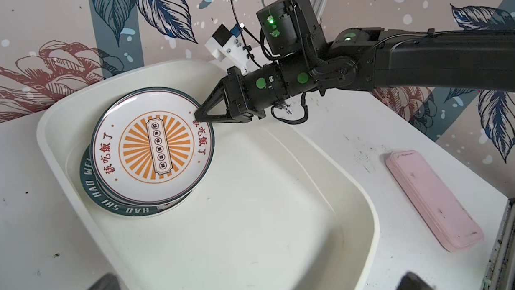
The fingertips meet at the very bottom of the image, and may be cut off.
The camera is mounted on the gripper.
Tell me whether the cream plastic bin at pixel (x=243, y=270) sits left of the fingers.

yes

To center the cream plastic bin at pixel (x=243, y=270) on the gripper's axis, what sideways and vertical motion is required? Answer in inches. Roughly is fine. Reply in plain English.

The sideways and vertical offset from the gripper's axis to the cream plastic bin at pixel (x=243, y=270) is 1 inch to the left and 11 inches down.

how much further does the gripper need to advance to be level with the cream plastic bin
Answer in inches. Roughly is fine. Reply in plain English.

For the fingertips to be even with the cream plastic bin, the arm must advance 8 inches.

